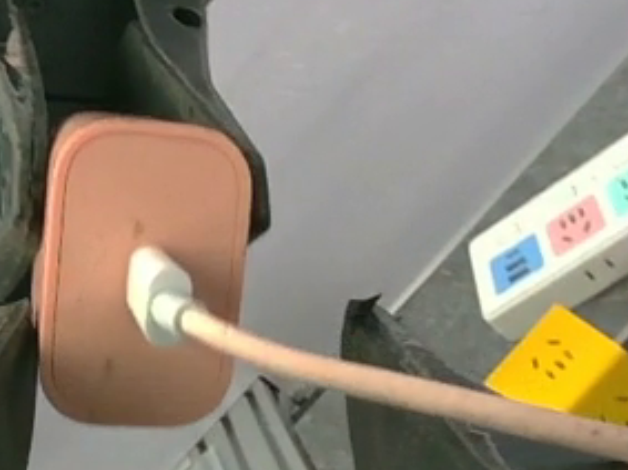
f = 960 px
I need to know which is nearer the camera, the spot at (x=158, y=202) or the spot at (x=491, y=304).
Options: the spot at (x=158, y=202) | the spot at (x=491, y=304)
the spot at (x=158, y=202)
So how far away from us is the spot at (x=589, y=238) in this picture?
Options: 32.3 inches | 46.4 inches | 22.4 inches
22.4 inches
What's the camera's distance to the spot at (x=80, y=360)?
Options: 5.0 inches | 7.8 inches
5.0 inches
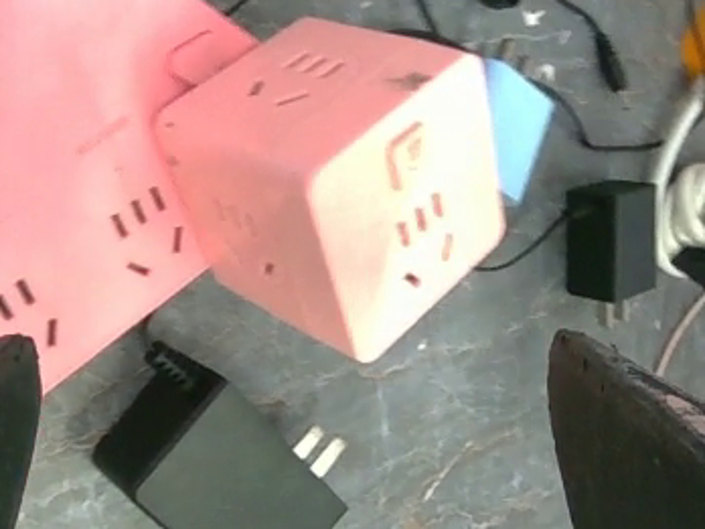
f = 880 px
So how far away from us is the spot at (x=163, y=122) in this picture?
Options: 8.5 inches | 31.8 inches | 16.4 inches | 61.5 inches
8.5 inches
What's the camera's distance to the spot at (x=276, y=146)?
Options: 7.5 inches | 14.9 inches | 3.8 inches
7.5 inches
